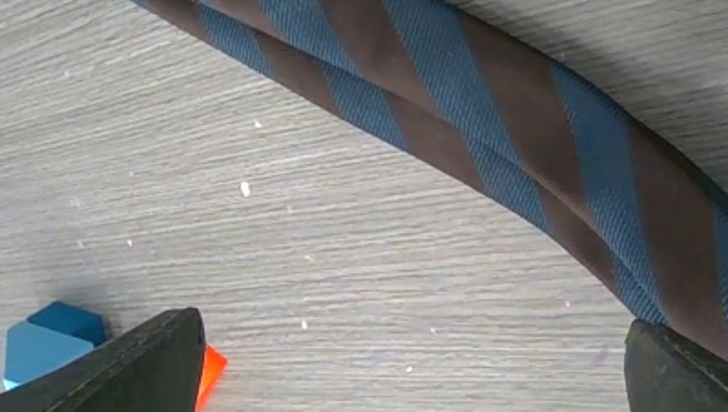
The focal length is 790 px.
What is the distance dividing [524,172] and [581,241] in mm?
28

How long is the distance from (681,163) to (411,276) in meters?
0.113

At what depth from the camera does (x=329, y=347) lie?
331 millimetres

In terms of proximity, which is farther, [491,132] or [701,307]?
[491,132]

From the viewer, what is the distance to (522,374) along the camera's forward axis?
0.286 m

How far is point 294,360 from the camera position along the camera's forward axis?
13.57 inches

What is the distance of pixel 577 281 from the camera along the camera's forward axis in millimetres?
260

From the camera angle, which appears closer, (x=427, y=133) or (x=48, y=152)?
(x=427, y=133)

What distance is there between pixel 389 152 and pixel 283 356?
11.8 centimetres

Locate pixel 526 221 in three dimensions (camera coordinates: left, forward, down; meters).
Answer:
(-0.055, 0.262, 0.005)

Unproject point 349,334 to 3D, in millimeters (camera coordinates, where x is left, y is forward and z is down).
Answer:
(5, 322, 53)

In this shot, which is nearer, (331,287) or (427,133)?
(427,133)

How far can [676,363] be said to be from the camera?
0.115 m

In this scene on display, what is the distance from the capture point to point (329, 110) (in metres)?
0.276

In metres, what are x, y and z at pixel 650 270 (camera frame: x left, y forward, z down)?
(-0.078, 0.209, 0.018)

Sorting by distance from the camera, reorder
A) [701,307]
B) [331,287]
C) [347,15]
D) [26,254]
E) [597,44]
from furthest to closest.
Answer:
[26,254]
[331,287]
[347,15]
[597,44]
[701,307]

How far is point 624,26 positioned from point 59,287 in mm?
311

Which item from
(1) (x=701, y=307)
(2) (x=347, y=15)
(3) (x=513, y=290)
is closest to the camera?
(1) (x=701, y=307)

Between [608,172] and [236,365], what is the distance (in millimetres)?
213

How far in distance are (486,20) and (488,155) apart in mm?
41

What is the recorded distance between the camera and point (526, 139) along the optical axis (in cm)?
22.8

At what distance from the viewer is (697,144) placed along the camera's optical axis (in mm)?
224

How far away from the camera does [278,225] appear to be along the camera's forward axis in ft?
1.048
